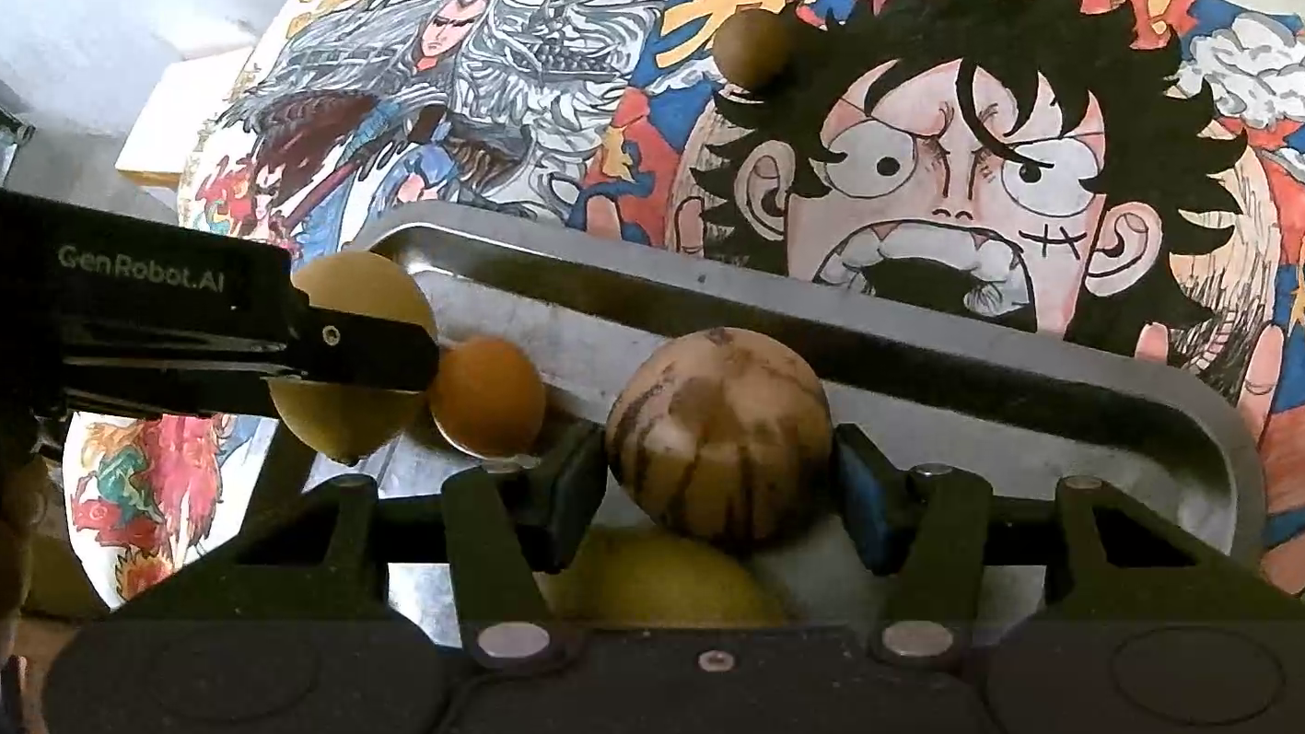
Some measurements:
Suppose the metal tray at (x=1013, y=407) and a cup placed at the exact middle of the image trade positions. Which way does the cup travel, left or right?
Right.
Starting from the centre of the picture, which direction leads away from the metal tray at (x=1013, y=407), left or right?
Left.
